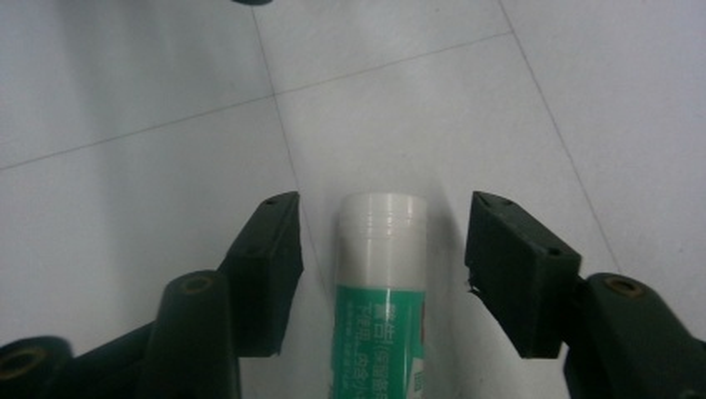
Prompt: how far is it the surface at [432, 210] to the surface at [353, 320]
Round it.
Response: 2 inches

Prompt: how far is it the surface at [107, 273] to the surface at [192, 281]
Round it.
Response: 3 inches

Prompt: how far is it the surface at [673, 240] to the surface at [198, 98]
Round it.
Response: 7 inches

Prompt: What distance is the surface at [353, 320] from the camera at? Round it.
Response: 4 inches

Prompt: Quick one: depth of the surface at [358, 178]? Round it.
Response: 5 inches

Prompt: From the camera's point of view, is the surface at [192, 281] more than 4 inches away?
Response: No

